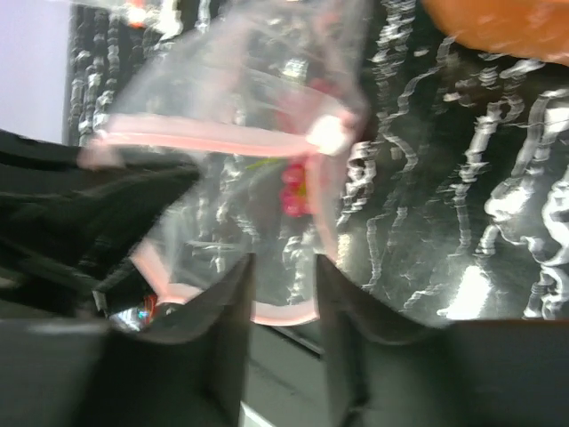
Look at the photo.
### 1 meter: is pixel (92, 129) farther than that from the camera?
no

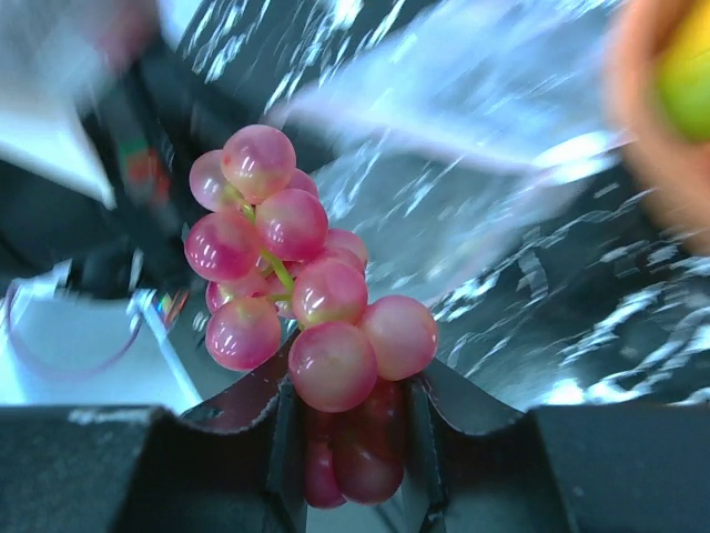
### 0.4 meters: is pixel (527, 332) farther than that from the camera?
no

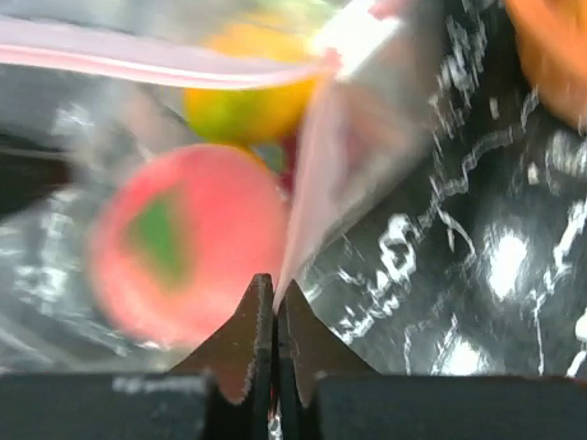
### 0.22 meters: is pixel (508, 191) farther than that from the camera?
yes

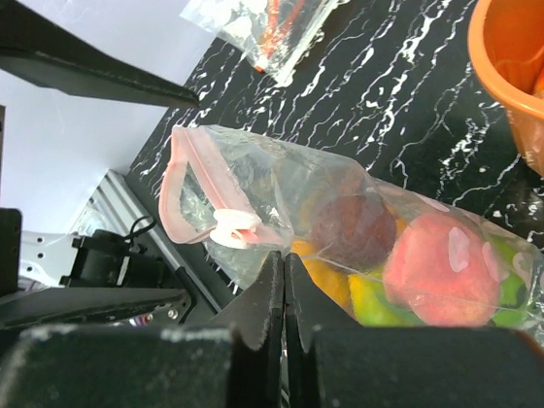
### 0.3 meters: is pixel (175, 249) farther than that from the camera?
yes

